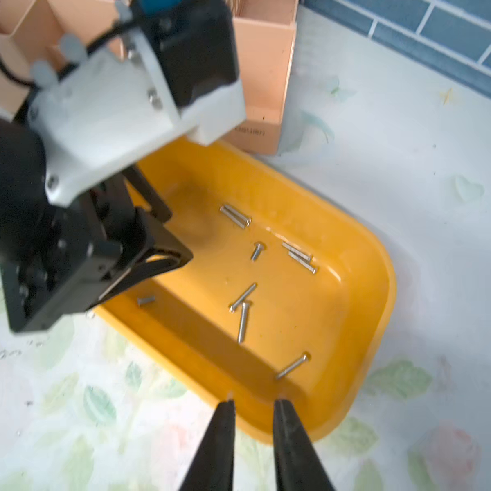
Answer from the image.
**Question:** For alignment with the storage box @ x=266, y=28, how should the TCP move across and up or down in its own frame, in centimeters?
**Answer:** right by 1.6cm, up by 15.0cm

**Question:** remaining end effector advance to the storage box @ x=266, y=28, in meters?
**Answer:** about 0.262m

